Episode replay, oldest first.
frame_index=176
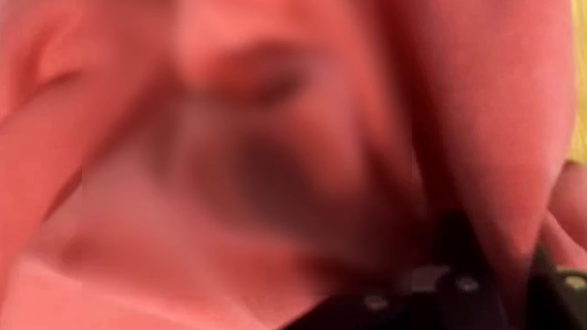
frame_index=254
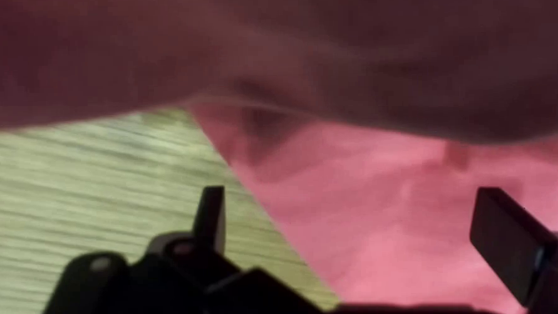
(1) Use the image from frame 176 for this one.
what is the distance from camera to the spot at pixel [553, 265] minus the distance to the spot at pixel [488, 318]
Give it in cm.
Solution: 2.8
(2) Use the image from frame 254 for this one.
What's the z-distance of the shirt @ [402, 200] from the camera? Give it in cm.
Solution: 19.7
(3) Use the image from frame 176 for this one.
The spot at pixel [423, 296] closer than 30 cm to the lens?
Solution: yes
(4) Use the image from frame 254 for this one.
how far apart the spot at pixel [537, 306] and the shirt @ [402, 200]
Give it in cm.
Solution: 10.8
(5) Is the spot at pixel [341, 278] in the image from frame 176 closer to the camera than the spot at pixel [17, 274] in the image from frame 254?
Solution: yes
